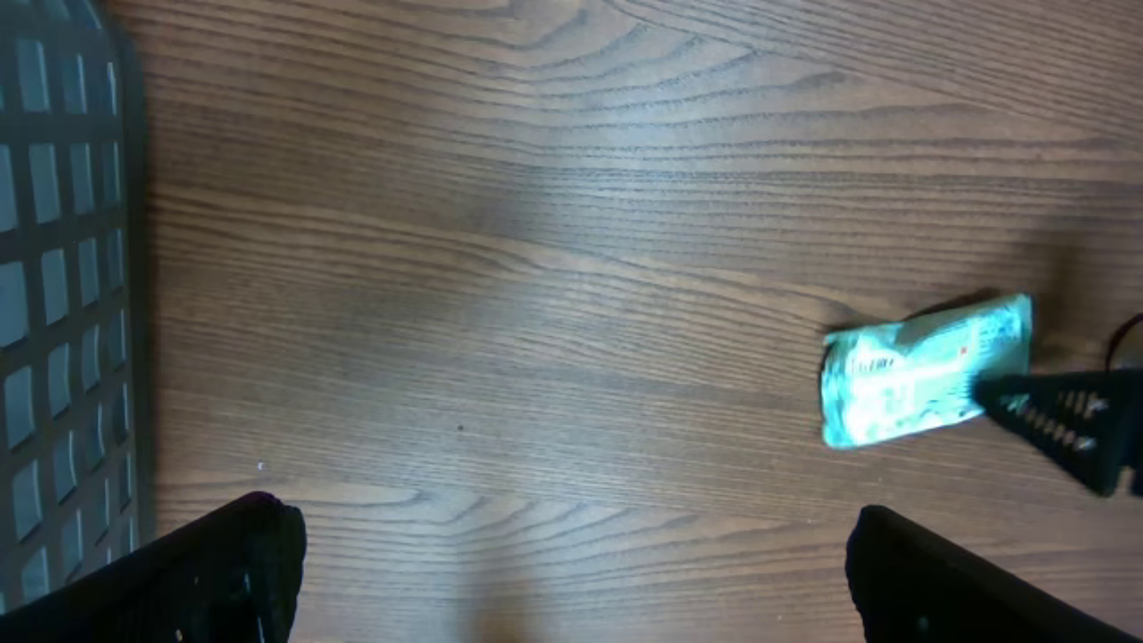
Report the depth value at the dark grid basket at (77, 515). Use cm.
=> 23.6 centimeters.
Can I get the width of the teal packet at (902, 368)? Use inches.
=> 2.7 inches.
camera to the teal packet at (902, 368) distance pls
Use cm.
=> 34.7 centimeters.
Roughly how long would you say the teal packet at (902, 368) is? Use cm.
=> 12.8 centimeters.
